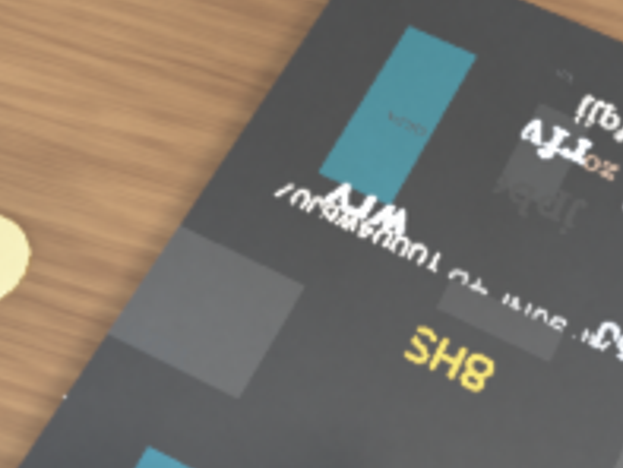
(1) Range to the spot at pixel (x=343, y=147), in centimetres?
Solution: 24.3
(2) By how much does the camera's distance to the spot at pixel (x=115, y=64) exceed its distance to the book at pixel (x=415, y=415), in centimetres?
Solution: 7.8
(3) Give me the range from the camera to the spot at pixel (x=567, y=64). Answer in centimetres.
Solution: 25.0
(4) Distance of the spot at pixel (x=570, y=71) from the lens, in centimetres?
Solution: 24.9
